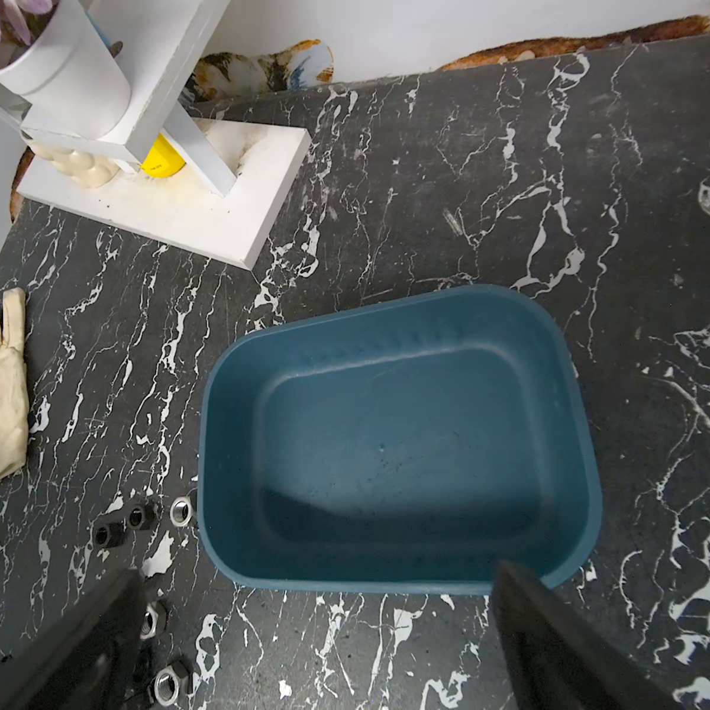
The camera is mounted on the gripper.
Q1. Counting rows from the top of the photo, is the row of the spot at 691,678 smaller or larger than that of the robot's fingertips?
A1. larger

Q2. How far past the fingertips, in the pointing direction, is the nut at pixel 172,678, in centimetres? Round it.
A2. 12 centimetres

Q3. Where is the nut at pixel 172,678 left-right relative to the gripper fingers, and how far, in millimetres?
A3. left 120 millimetres

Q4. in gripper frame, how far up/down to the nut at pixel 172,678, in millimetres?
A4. down 270 millimetres

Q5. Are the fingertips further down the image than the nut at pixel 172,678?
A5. no

